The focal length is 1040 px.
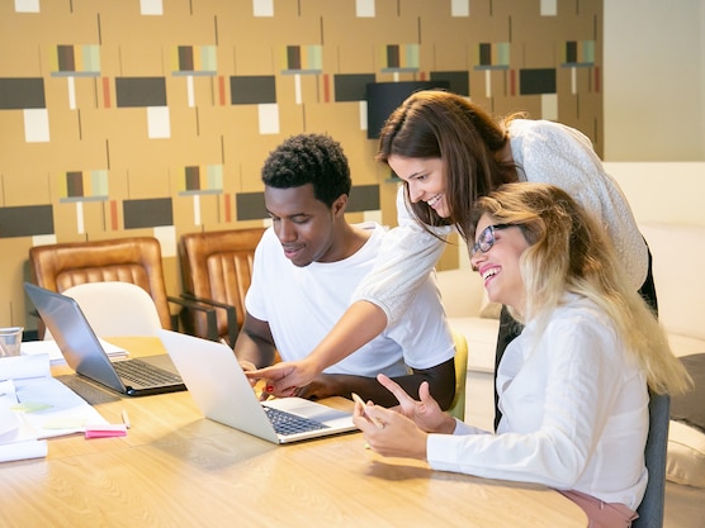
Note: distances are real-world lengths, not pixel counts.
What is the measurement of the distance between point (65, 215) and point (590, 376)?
3.71m

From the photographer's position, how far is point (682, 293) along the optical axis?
13.9ft

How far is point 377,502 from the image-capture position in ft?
5.14

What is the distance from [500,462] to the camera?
163 centimetres

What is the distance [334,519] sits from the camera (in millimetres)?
1509

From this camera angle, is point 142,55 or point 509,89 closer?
point 142,55

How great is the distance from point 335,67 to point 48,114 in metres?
1.48

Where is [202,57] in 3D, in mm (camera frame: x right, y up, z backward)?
(-738, 1015, -5096)

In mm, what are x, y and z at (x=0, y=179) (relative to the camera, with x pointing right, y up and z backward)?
(-1607, 388, -4731)

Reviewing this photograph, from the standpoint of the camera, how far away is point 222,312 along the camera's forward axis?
5.00 metres

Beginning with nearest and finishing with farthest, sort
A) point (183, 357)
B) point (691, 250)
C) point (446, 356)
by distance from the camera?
point (183, 357) < point (446, 356) < point (691, 250)

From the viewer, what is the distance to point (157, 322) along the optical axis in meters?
3.55

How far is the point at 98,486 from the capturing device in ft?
5.58

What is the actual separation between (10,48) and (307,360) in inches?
122

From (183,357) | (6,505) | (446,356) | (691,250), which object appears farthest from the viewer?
(691,250)

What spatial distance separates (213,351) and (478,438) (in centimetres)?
51

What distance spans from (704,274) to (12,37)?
3.19 metres

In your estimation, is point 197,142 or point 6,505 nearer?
point 6,505

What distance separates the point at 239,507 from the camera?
61.8 inches

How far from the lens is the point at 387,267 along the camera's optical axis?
2.40 m

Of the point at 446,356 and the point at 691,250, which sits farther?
the point at 691,250

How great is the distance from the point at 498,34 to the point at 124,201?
2.29 m

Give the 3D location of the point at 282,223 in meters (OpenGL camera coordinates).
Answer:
(-0.17, 0.10, -2.52)
